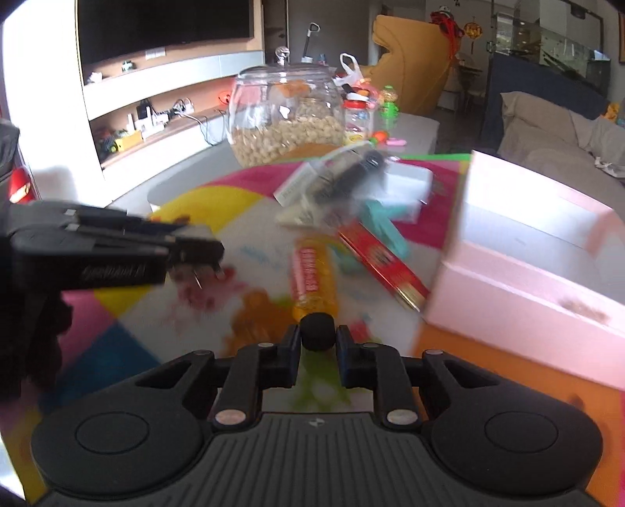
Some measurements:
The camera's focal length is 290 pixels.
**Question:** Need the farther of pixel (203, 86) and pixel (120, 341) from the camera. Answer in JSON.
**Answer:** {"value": "pixel (203, 86)"}

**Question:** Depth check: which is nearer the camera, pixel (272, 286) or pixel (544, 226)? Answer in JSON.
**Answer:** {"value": "pixel (272, 286)"}

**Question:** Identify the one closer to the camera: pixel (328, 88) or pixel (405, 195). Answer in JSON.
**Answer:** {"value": "pixel (405, 195)"}

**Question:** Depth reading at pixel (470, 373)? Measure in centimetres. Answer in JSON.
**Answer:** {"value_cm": 7.3}

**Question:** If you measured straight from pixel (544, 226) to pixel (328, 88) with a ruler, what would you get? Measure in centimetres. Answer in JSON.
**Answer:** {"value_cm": 51.8}

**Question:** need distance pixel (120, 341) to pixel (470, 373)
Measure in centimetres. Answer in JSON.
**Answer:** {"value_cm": 21.4}

